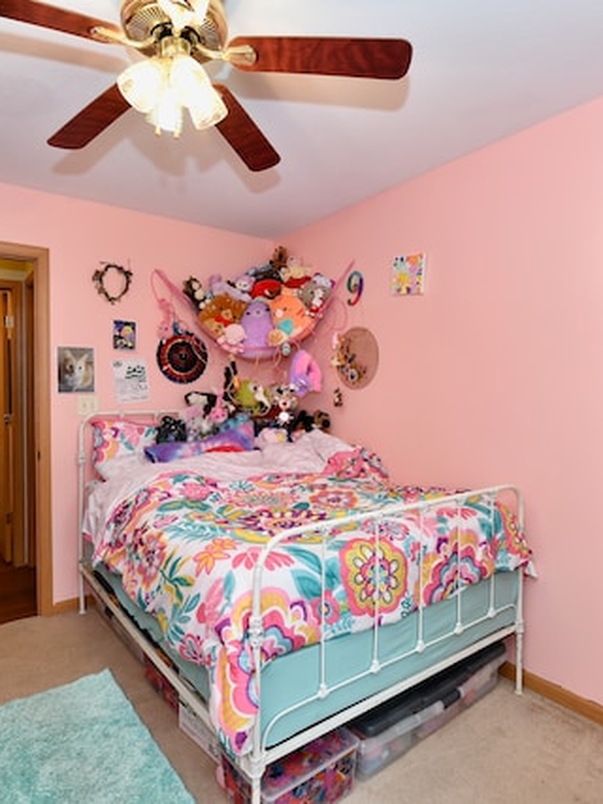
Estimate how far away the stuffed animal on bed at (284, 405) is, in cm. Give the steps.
Opposite edges: (285, 384), (283, 426)
True size ≈ 29.2 cm
Size in pixels = √((285 - 283)² + (426 - 384)²) = 42 px
Focal length ≈ 510 px
Depth = focal length × true size / size in pixels = 510 × 29.2 / 42 = 354.6 cm
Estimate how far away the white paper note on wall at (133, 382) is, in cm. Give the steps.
Opposite edges: (130, 358), (130, 402)
True size ≈ 29.2 cm
Size in pixels = 402 - 358 = 44 px
Depth = focal length × true size / size in pixels = 510 × 29.2 / 44 = 338.5 cm
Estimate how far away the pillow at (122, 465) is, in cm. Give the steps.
Opposite edges: (98, 474), (144, 455)
True size ≈ 29.6 cm
Size in pixels = √((144 - 98)² + (474 - 455)²) = 50 px
Depth = focal length × true size / size in pixels = 510 × 29.6 / 50 = 301.9 cm
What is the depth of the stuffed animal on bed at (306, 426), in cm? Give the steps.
Opposite edges: (287, 428), (330, 417)
True size ≈ 30.8 cm
Size in pixels = √((330 - 287)² + (428 - 417)²) = 44 px
Depth = focal length × true size / size in pixels = 510 × 30.8 / 44 = 357.0 cm
